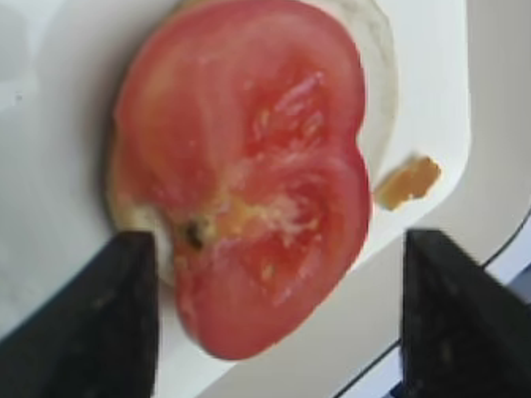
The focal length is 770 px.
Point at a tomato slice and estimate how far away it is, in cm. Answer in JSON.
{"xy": [244, 169], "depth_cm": 16.2}
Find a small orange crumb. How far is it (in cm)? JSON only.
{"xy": [408, 180], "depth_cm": 24.7}
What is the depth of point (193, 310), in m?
0.171
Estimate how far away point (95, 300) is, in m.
0.093
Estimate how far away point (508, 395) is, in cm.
7.5
